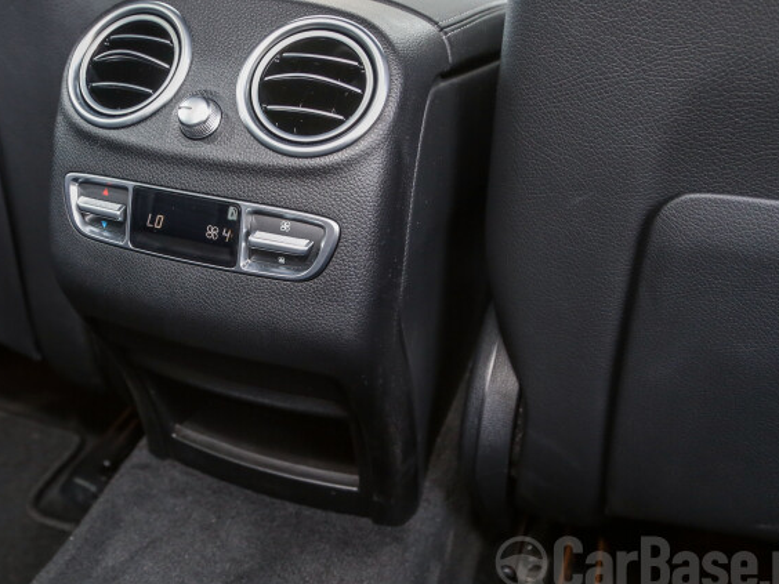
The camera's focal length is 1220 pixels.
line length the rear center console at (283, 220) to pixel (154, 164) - 9 cm
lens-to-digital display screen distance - 69 cm
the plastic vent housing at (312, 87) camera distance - 66 cm
